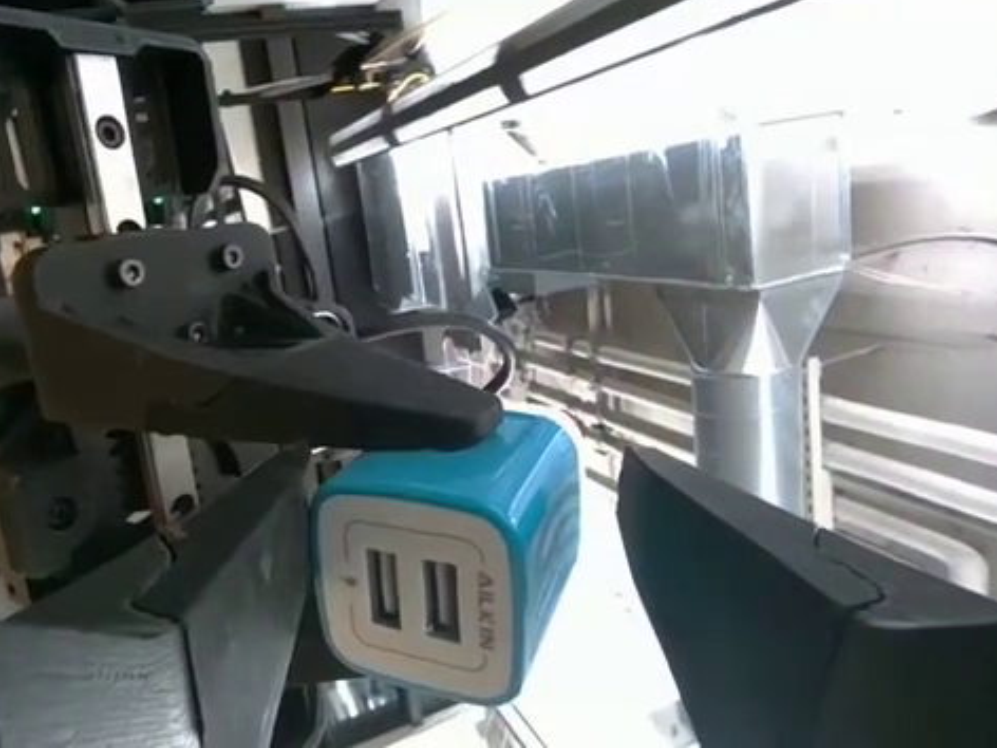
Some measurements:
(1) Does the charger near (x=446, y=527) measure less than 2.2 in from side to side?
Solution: Yep.
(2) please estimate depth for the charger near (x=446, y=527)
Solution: 83 mm.
